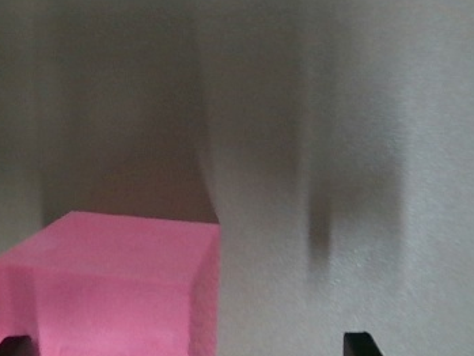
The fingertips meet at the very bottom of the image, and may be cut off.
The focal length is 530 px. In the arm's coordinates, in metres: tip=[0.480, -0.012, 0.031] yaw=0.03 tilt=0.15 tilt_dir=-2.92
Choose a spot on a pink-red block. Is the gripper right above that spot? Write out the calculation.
Pink-red block: pixel (114, 332)
Spot straight below the gripper: (190, 341)
Offset right in the picture ≈ -0.017 m
Offset up in the picture ≈ 0.013 m
Picture right, in the arm's axes = (cos(yaw), sin(yaw)) = (cos(0.03), sin(0.03)) = (1.000, 0.030)
Picture up, in the arm's axes = (-sin(yaw), cos(yaw)) = (-0.030, 1.000)
Move = offset right × picture right + offset up × picture up = -0.017 × (1.000, 0.030) + 0.013 × (-0.030, 1.000) = (-0.017, 0.012) m
New position = tip + move = (0.480, -0.012) + (-0.017, 0.012) = (0.463, 0.000) m
Distance to move = √((-0.017)² + 0.012²) = 0.021 m
Lined up (within 0.02 m)? 0.021 ≥ 0.02, so no
